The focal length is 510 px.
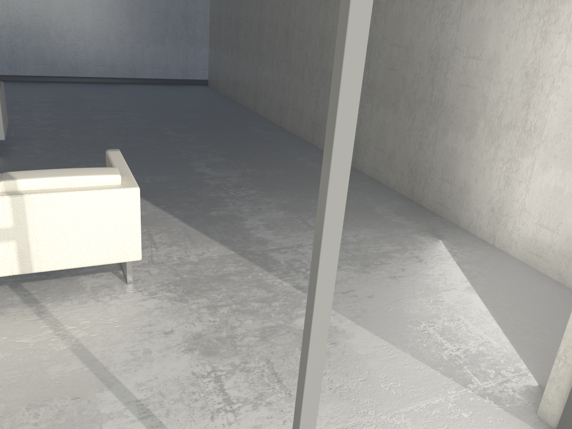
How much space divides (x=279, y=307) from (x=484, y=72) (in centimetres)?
241

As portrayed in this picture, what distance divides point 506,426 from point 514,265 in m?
1.70

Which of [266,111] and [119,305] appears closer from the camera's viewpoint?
[119,305]

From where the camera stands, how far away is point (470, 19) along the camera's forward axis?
3916 millimetres

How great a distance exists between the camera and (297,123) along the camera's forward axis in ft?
22.1

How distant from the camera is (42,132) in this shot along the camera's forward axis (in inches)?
231

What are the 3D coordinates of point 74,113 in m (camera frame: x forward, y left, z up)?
(6.90, 2.86, 1.36)

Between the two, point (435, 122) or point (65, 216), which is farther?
point (435, 122)

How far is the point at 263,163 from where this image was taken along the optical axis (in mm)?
5421

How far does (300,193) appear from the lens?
183 inches

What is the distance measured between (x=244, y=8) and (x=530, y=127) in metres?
5.82

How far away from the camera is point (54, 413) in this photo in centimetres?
199

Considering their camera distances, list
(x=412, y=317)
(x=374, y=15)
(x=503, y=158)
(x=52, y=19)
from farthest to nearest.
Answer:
(x=52, y=19), (x=374, y=15), (x=503, y=158), (x=412, y=317)

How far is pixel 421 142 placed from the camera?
4541 millimetres

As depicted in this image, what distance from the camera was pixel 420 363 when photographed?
8.12 feet

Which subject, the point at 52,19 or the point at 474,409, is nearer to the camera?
the point at 474,409

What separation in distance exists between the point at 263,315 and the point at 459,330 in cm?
107

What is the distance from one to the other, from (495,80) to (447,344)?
6.93 feet

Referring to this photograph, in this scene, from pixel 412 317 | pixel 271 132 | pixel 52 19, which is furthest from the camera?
pixel 52 19

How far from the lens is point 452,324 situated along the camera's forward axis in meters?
2.82

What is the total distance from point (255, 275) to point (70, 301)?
106cm

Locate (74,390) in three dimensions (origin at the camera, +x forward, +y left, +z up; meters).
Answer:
(2.11, 0.88, -0.73)

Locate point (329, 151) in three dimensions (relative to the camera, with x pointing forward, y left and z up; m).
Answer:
(1.05, -0.09, 0.13)
